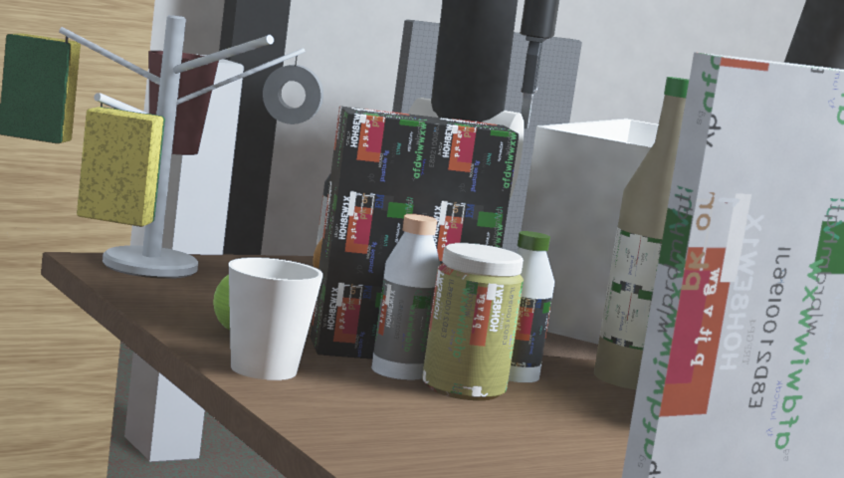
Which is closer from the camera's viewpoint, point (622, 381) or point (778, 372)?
point (778, 372)

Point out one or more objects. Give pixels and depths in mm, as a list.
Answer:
- sponge [39,88]: 1610 mm
- jar [473,322]: 1266 mm

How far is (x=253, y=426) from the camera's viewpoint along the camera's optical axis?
116.1cm

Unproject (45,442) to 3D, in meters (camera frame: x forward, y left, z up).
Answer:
(3.056, 0.800, -0.432)

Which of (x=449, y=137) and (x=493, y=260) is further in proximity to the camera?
(x=449, y=137)

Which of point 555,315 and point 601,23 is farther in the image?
point 601,23

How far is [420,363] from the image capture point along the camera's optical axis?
1.327m

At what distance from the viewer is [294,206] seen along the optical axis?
4.499m

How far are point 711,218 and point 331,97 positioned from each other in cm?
379.3

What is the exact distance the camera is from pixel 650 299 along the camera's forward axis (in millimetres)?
1382

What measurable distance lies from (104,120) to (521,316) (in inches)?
18.43

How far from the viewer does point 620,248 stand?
4.579 ft

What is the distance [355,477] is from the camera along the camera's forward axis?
3.453ft

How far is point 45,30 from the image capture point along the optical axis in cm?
285.9

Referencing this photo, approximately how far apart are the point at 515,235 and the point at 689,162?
2790mm

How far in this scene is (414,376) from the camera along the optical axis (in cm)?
132.6

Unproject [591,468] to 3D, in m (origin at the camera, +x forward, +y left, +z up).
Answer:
(1.146, -0.135, -0.183)

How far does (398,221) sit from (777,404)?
2.037ft
